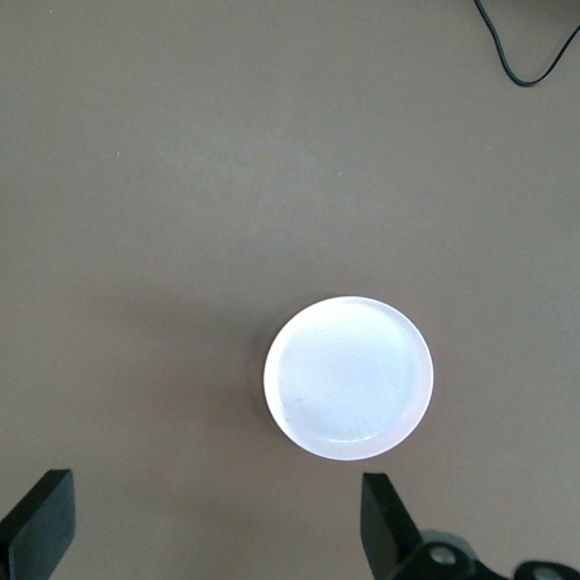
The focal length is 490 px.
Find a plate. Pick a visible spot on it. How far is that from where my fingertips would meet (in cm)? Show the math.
Where the fingertips would meet: at (222, 484), depth ≈ 16.4 cm
Plate: at (348, 364), depth ≈ 55.0 cm
Forward = object depth - fingertip depth = 55.0 - 16.4 = 38.6 cm
Right of the fingertips ≈ 11.6 cm
Down from the fingertips ≈ 0.5 cm
Distance = √(forward² + right² + down²) = √(38.6² + 11.6² + 0.5²) = 40.3 cm
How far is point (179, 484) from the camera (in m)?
0.579
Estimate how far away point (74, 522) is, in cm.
15.0
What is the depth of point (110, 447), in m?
0.575
